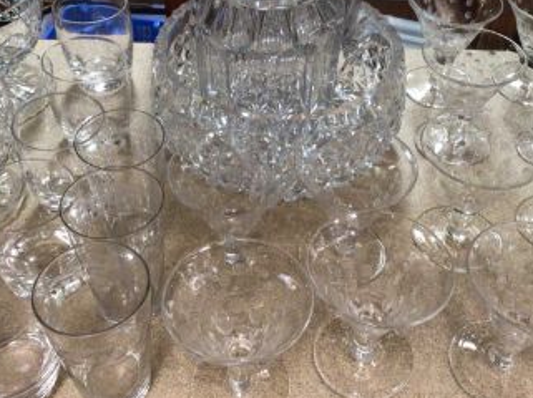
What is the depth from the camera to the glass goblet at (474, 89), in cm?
68.6
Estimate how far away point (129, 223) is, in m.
0.554
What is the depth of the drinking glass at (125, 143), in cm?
61.9
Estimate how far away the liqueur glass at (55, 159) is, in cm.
65.4
